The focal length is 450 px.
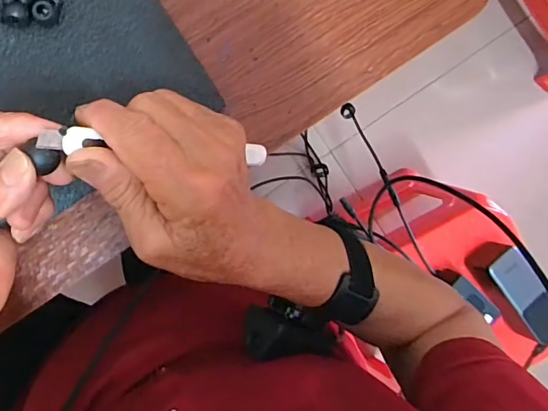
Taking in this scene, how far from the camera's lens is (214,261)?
0.756 ft

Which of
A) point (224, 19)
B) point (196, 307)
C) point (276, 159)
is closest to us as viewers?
point (224, 19)

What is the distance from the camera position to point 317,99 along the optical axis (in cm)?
35.4

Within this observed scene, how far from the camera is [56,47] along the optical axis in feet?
0.965

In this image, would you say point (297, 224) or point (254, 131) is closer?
point (297, 224)

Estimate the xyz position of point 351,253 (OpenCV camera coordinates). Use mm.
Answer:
(50, 30, 313)

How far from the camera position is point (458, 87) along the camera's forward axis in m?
1.034

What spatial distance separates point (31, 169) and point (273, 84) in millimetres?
203

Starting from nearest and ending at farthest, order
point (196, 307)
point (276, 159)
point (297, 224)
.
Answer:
point (297, 224) → point (196, 307) → point (276, 159)

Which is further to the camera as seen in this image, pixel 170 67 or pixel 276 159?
pixel 276 159

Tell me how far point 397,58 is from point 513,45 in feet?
2.403

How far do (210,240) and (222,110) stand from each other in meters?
0.143

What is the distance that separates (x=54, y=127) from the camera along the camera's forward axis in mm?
196

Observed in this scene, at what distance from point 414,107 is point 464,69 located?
0.458 feet

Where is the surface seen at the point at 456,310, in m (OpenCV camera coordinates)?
(0.127, 0.071, 0.348)

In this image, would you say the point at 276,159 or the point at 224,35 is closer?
the point at 224,35

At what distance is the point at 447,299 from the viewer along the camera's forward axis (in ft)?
1.142

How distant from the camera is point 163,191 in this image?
199 millimetres

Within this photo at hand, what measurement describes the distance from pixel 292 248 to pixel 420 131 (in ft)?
3.078

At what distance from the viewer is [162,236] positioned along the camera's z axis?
21.0cm

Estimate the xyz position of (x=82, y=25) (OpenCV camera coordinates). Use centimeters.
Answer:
(-13.8, -12.9, 29.7)

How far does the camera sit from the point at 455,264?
717mm

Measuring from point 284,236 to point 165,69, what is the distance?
0.494 ft
